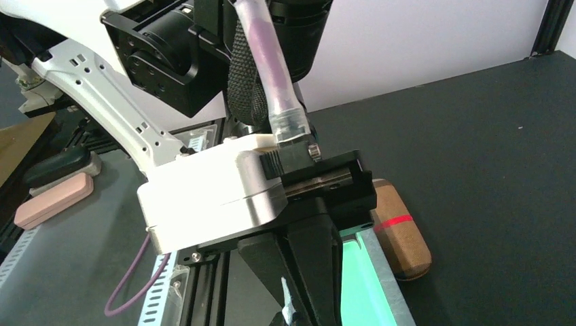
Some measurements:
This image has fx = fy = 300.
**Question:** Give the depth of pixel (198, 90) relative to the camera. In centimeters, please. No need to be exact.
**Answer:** 20 centimeters

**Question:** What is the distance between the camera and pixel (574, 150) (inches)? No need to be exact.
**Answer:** 17 inches

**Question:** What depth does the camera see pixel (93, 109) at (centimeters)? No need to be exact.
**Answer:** 37 centimeters

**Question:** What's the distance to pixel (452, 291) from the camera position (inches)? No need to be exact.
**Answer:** 14 inches

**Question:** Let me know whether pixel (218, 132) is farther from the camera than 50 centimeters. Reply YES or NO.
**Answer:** YES

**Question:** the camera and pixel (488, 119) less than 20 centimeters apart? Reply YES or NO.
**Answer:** NO

